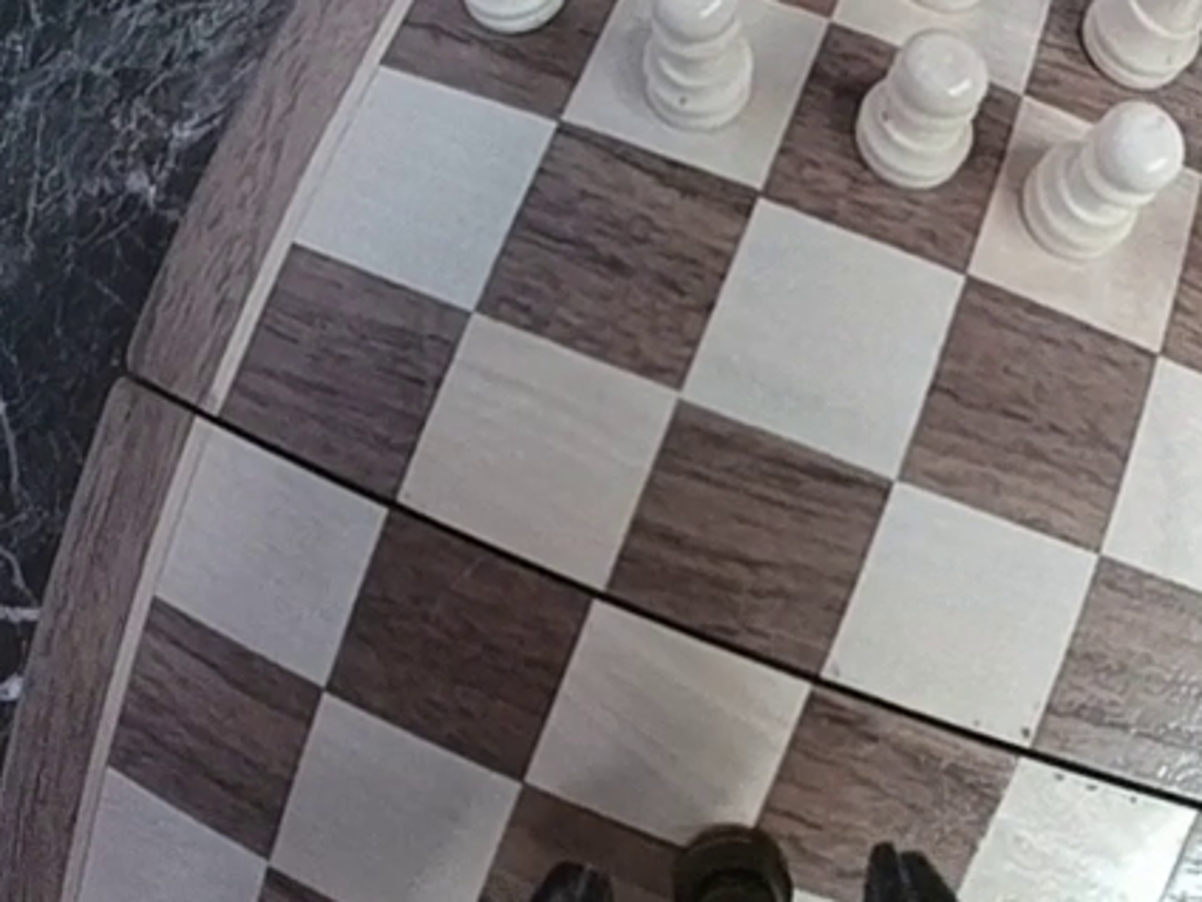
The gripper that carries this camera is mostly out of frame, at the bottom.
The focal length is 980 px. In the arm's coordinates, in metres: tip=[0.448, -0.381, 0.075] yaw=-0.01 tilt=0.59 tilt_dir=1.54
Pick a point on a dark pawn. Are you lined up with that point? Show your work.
Dark pawn: at (732, 889)
Going straight down, the gripper lands at: (739, 831)
Offset right in the picture: about -0.001 m
Offset up in the picture: about -0.005 m
Picture right, in the arm's axes = (cos(yaw), sin(yaw)) = (cos(-0.01), sin(-0.01)) = (1.000, -0.010)
Picture up, in the arm's axes = (-sin(yaw), cos(yaw)) = (0.010, 1.000)
Move = offset right * picture right + offset up * picture up = -0.001 * (1.000, -0.010) + (-0.005) * (0.010, 1.000) = (-0.001, -0.005) m
New position = tip + move = (0.448, -0.381) + (-0.001, -0.005) = (0.447, -0.386) m
Distance to move = sqrt((-0.001)^2 + (-0.005)^2) = 0.005 m
Lined up (within 0.02 m)? 0.005 < 0.02, so yes
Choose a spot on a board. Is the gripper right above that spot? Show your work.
Board: at (650, 480)
Going straight down, the gripper lands at: (739, 831)
Offset right in the picture: about -0.010 m
Offset up in the picture: about 0.046 m
Picture right, in the arm's axes = (cos(yaw), sin(yaw)) = (cos(-0.01), sin(-0.01)) = (1.000, -0.010)
Picture up, in the arm's axes = (-sin(yaw), cos(yaw)) = (0.010, 1.000)
Move = offset right * picture right + offset up * picture up = -0.010 * (1.000, -0.010) + 0.046 * (0.010, 1.000) = (-0.010, 0.046) m
New position = tip + move = (0.448, -0.381) + (-0.010, 0.046) = (0.438, -0.335) m
Distance to move = sqrt((-0.010)^2 + 0.046^2) = 0.047 m
Lined up (within 0.02 m)? 0.047 >= 0.02, so no
